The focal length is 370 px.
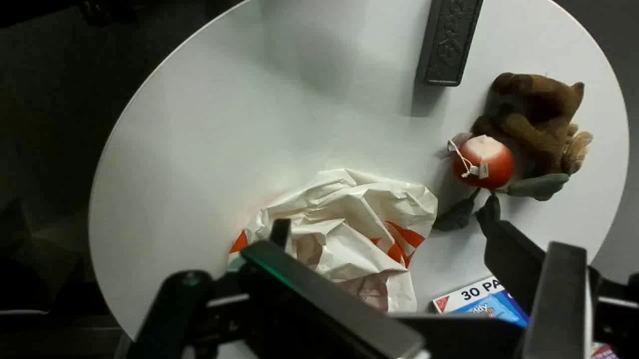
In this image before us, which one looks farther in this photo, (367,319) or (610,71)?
(610,71)

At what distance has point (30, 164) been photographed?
1.384 meters

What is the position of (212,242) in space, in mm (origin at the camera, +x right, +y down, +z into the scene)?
(-173, 97, 585)

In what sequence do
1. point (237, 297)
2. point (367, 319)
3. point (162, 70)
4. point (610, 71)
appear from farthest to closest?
point (610, 71) > point (162, 70) > point (237, 297) > point (367, 319)

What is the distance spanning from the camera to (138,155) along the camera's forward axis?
0.496 m

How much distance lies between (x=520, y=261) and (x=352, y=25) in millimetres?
390

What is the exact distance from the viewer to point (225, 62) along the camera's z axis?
1.482 ft

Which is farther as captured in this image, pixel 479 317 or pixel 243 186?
pixel 243 186

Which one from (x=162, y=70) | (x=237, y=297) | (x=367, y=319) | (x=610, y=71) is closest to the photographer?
(x=367, y=319)

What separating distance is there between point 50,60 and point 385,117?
4.183 ft

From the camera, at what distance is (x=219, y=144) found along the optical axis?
506mm

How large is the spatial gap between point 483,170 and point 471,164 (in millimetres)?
21

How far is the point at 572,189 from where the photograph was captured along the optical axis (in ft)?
2.111

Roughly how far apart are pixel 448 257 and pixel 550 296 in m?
0.598

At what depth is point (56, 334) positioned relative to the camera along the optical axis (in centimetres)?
156.9

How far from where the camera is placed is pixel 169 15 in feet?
4.043

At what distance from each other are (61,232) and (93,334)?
1.488 feet

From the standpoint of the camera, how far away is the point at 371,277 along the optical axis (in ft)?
2.029

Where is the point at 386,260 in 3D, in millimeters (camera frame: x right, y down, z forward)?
(103, 125, 579)

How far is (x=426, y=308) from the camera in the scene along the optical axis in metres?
0.721

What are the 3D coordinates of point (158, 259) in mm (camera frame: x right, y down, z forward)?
(-260, 124, 586)

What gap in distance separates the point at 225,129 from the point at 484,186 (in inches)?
14.39

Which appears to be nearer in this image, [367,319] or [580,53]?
[367,319]
